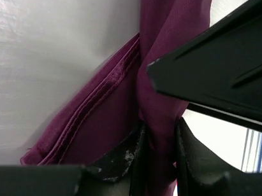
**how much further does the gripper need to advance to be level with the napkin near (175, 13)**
Along where the gripper points, the separation between its tips and the napkin near (175, 13) is 3.3 cm.

